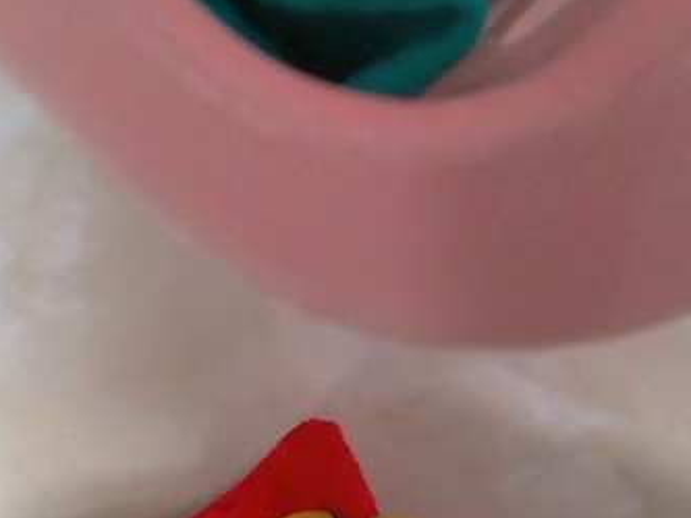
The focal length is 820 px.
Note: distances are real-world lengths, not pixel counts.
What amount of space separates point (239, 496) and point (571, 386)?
50 millimetres

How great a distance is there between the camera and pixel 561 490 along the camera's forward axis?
119 mm

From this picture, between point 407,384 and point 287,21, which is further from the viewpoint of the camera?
point 407,384

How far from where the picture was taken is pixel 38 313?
10.6 centimetres

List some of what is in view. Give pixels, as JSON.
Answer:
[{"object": "basket", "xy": [484, 239]}]

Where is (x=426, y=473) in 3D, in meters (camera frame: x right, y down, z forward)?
(0.011, 0.030, 0.116)

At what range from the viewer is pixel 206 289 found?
0.360 feet

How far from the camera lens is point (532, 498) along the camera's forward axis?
0.388 feet

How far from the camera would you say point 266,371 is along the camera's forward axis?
0.365 feet

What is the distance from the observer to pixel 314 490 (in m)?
0.102

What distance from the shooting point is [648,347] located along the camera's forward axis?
0.394ft

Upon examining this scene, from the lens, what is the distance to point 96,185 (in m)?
0.107

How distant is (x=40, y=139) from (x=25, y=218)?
0.010 meters

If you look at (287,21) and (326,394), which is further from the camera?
(326,394)

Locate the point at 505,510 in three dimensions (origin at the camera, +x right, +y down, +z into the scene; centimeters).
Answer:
(2.3, 3.7, 11.8)
